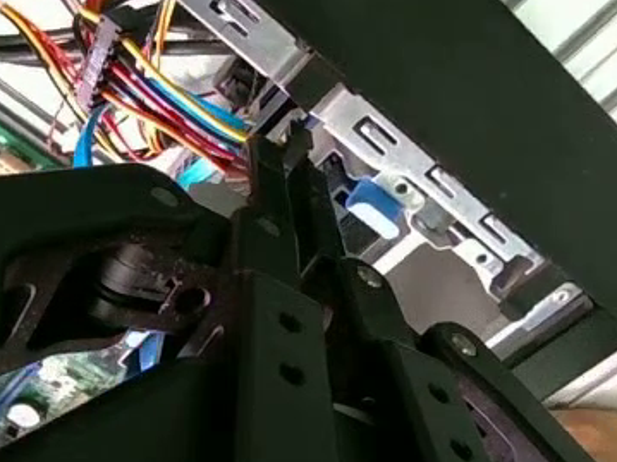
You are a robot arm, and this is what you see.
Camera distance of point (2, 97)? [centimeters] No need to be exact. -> Estimated at 32 centimetres.
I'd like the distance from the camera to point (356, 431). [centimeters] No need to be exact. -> The camera is 9 centimetres from point (356, 431).
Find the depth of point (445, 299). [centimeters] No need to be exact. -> Roughly 28 centimetres.
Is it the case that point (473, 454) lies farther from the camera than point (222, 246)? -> No
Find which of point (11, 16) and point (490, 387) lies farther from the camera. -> Point (11, 16), I'd say.
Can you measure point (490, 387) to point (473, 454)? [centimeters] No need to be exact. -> About 3 centimetres apart.
